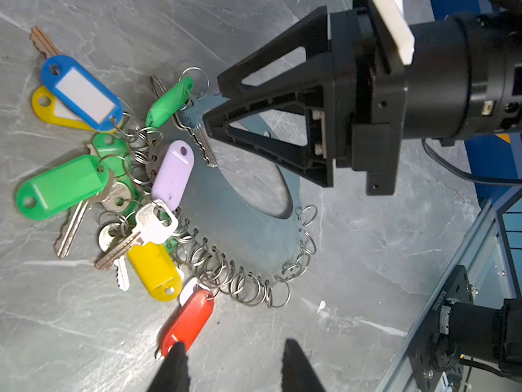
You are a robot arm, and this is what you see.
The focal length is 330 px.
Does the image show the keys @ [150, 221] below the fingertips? no
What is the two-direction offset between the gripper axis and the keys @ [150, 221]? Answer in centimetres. 5.0 centimetres left; 2.9 centimetres down
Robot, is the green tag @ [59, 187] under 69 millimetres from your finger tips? no
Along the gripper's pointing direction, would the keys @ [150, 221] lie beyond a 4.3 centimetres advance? yes
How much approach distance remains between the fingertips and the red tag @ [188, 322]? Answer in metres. 0.098 metres
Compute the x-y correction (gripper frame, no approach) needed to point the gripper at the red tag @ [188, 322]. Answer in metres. 0.030 metres left; 0.100 metres down
